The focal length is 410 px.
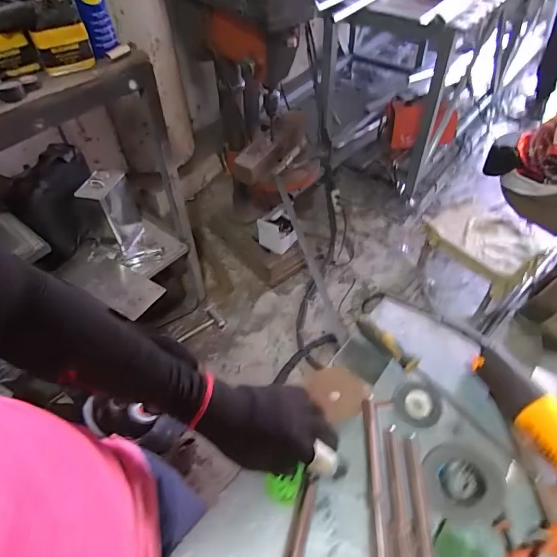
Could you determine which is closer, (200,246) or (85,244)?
(85,244)

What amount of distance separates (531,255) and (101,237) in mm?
1674

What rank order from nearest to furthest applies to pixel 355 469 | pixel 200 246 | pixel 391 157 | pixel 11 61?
pixel 355 469
pixel 11 61
pixel 200 246
pixel 391 157

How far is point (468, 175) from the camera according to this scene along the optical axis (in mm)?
2578

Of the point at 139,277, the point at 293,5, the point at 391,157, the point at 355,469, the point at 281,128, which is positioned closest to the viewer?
the point at 355,469

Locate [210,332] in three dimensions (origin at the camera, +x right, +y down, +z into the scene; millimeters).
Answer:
(-288, 229, 1762)

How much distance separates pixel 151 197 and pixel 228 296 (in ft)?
2.516

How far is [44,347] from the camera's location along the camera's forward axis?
0.410 metres

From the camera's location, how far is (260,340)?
1741mm

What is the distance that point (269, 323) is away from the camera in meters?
1.809

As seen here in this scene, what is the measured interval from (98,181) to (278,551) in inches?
50.31

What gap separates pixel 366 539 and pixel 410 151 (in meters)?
2.141

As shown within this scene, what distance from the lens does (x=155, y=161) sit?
2125 millimetres

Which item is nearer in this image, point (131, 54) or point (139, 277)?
point (131, 54)

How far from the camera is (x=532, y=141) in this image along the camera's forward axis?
51.86 inches

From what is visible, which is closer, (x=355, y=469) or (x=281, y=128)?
(x=355, y=469)

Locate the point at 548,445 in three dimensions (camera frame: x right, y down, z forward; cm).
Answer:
(33.3, 20.7, 50.9)

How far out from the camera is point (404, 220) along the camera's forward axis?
7.271 ft

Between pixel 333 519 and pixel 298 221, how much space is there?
66.38 inches

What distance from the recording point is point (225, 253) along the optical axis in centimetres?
200.1

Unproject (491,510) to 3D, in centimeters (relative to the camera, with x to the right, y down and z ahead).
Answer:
(25.5, 27.7, 49.4)

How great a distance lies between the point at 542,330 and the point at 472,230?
0.486 m

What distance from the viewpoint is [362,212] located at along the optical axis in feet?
7.082
